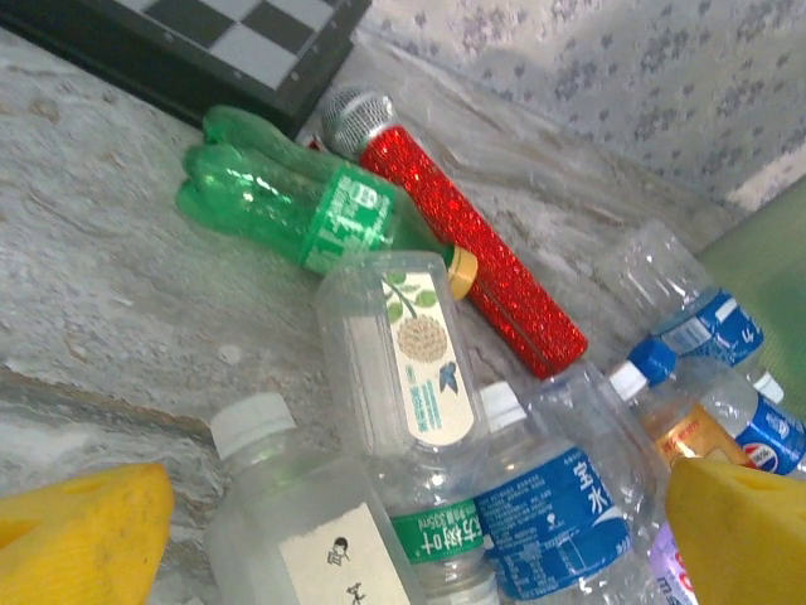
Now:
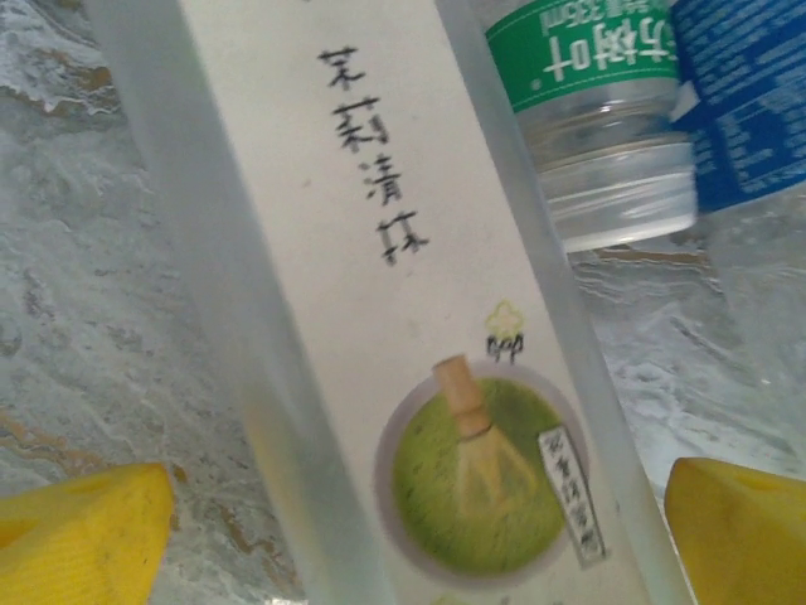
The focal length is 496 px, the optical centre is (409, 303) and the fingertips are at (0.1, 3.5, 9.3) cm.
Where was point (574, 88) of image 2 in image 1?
[436, 558]
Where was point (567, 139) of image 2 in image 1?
[435, 582]
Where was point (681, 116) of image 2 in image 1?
[488, 552]
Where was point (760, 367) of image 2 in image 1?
out of view
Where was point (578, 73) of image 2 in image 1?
[437, 551]
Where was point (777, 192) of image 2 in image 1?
[535, 600]
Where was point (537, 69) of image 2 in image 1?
[417, 546]
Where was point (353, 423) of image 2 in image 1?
out of view
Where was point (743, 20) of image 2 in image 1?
[506, 516]
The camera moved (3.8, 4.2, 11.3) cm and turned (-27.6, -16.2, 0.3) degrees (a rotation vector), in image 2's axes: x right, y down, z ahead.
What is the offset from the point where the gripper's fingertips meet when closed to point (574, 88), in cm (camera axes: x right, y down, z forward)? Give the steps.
In image 1: (436, 558)
Lens distortion: small
Corrected for the turn = (436, 558) rotated by (27.6, 16.2, -0.3) degrees = (574, 304)
Parallax in y = 304 - 88 = 216 px
Pixels from centre = 304 - 303 = 1 px
Depth = (focal length * move down - pixels from centre * move ahead) / parallax = (496 * 4.2 - 1 * 11.3) / 216 = (2083.2 - 11.3) / 216 = 2071.9 / 216 = 9.6 cm
Right of the camera = (x - centre x) * depth / focal length = (574 - 409) * 9.6 / 496 = 3.2 cm
Down from the camera = (y - centre y) * depth / focal length = (88 - 303) * 9.6 / 496 = -4.2 cm
Offset = (right, down, depth) - fingertips = (3.2, -4.2, 9.6) - (0.1, 3.5, 9.3) = (3.1, -7.7, 0.3) cm
Between the fingers? no
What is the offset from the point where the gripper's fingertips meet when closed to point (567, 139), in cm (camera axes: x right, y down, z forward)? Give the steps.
In image 1: (435, 582)
Lens distortion: small
Corrected for the turn = (435, 582) rotated by (27.6, 16.2, -0.3) degrees = (572, 323)
Parallax in y = 323 - 139 = 184 px
Pixels from centre = 323 - 303 = 20 px
Depth = (focal length * move down - pixels from centre * move ahead) / parallax = (496 * 4.2 - 20 * 11.3) / 184 = (2083.2 - 226) / 184 = 1857.2 / 184 = 10.1 cm
Right of the camera = (x - centre x) * depth / focal length = (567 - 409) * 10.1 / 496 = 3.2 cm
Down from the camera = (y - centre y) * depth / focal length = (139 - 303) * 10.1 / 496 = -3.3 cm
Offset = (right, down, depth) - fingertips = (3.2, -3.3, 10.1) - (0.1, 3.5, 9.3) = (3.1, -6.8, 0.8) cm
Between the fingers? no
